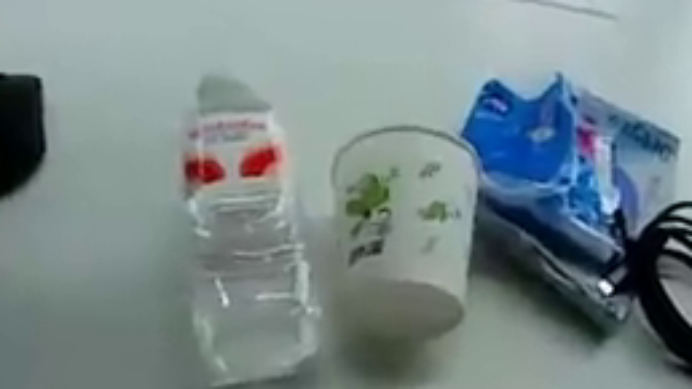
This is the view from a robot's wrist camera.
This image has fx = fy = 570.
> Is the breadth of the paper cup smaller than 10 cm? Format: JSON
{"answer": true}
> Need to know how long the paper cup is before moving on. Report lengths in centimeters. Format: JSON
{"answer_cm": 9.4}
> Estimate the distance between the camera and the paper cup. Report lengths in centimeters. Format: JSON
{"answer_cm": 23.9}
